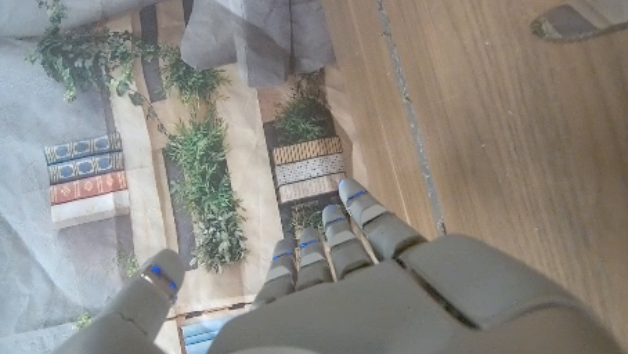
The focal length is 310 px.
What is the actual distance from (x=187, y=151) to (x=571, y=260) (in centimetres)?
52.3

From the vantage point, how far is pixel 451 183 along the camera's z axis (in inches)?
9.61

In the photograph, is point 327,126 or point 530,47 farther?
point 327,126

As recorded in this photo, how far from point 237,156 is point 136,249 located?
0.750 feet

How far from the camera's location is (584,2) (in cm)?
11.6

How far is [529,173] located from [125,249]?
57.0 centimetres

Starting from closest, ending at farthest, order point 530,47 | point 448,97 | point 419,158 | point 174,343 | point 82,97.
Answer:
point 530,47, point 448,97, point 419,158, point 174,343, point 82,97

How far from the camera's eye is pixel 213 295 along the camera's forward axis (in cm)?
50.2

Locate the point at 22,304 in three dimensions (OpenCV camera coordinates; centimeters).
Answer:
(-50.5, 20.4, 49.6)

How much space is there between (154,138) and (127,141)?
1.85 inches

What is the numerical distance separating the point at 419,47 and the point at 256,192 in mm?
356

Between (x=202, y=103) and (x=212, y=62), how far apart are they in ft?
0.22

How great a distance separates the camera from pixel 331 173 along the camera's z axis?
1.770 ft

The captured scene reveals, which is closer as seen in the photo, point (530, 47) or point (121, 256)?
point (530, 47)

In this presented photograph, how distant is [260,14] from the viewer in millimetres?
592

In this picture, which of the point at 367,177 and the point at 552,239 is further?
the point at 367,177

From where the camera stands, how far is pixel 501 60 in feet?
0.53

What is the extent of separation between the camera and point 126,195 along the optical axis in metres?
0.53

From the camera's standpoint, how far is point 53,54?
21.31 inches

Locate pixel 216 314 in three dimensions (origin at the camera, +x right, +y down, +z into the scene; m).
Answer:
(-0.167, 0.216, 0.501)

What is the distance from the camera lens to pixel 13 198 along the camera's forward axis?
52.7 cm

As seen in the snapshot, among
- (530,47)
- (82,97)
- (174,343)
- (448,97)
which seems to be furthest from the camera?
(82,97)

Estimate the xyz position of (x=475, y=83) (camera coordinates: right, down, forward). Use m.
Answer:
(0.092, -0.048, 0.187)
